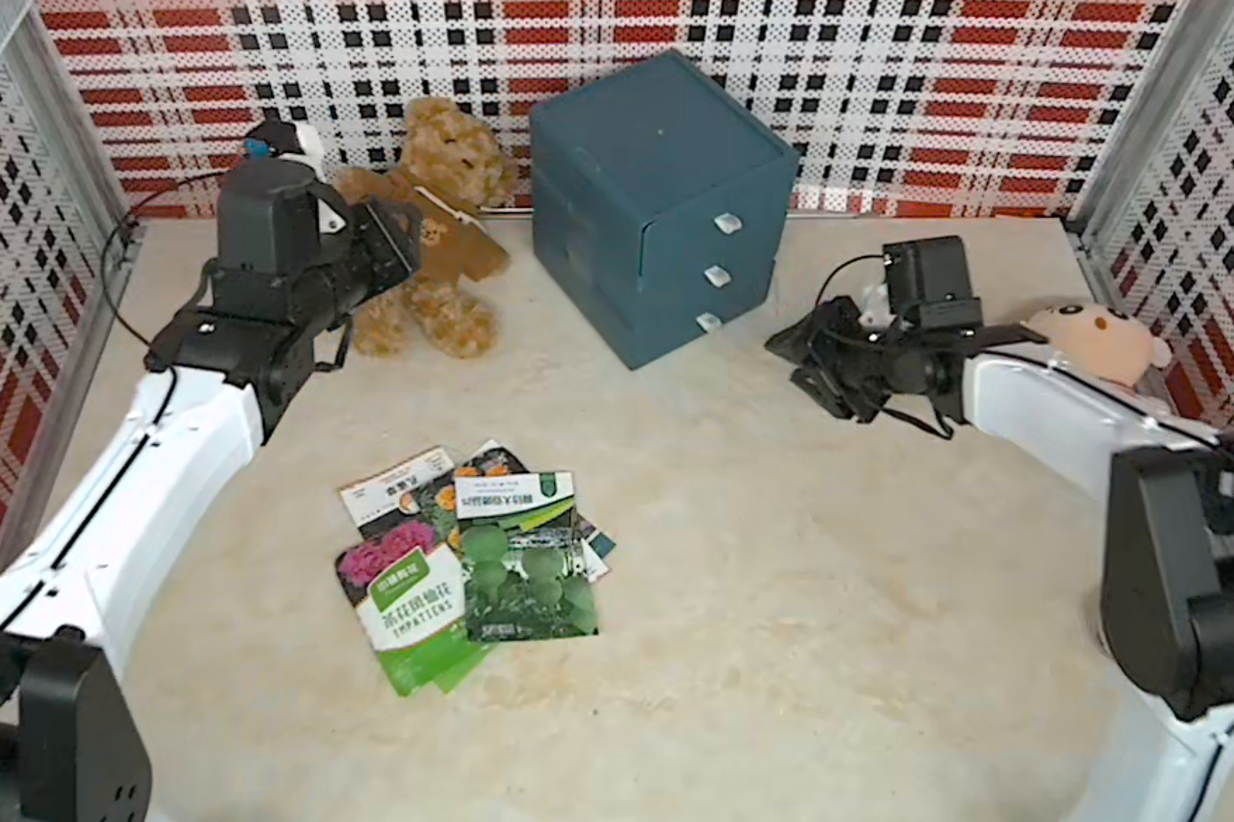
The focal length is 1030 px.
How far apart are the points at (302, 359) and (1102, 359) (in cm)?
79.1
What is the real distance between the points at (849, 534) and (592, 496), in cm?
24.7
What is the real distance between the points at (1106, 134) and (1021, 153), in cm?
9.3
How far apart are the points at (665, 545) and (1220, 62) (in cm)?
74.8
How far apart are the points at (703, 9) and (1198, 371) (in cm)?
64.8
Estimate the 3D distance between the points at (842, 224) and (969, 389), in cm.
57.5
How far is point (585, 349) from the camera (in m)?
1.123
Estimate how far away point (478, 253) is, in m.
1.177
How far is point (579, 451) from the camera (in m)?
1.040
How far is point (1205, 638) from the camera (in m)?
0.510
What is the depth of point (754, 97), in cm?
117.4
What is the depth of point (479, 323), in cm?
108.9
